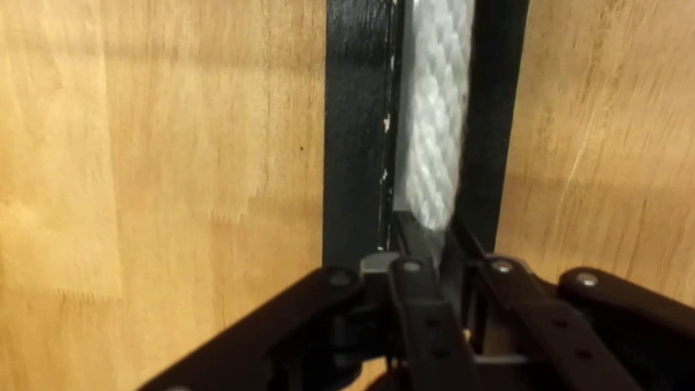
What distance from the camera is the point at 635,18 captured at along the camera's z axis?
215mm

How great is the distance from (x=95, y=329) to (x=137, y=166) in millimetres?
115

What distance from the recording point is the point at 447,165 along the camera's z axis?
0.157 meters

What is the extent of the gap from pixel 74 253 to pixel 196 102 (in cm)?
12.4

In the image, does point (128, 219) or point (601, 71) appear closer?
point (601, 71)

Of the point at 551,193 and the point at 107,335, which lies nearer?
the point at 551,193

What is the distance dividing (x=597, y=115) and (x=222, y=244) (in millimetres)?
199

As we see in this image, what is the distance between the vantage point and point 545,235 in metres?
0.251

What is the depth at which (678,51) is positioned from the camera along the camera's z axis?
217mm

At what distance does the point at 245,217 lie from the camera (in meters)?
0.271

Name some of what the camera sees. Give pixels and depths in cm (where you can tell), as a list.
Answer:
- rope (440, 75)
- black walls (358, 115): 18.6 cm

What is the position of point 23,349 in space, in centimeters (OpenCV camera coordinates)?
(-21.0, 10.0, 32.4)

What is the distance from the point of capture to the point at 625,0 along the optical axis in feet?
0.698

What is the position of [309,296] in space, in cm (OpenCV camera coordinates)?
(-0.9, 2.3, 11.3)

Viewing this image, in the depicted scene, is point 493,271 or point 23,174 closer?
point 493,271

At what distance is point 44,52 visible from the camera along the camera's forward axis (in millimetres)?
256

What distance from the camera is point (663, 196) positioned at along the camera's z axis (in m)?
0.237
